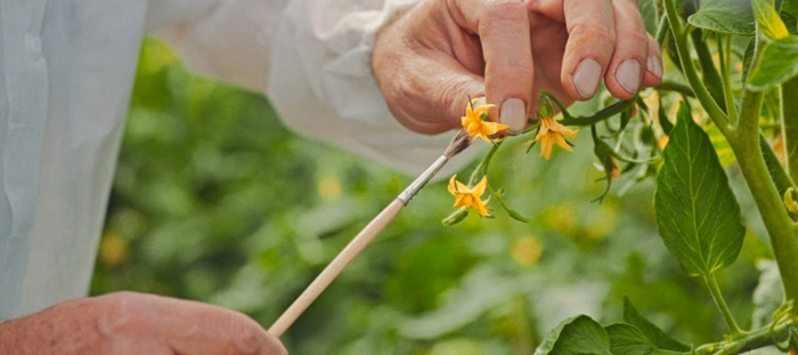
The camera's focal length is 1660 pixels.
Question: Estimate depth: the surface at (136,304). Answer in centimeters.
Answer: roughly 71.4 centimeters

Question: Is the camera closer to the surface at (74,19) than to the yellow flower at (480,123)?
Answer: no

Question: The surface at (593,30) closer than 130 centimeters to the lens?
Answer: yes

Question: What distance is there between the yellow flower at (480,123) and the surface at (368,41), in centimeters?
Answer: roughly 27.8 centimeters

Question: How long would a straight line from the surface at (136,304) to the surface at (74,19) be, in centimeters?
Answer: roughly 27.7 centimeters

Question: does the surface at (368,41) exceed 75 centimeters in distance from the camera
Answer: yes

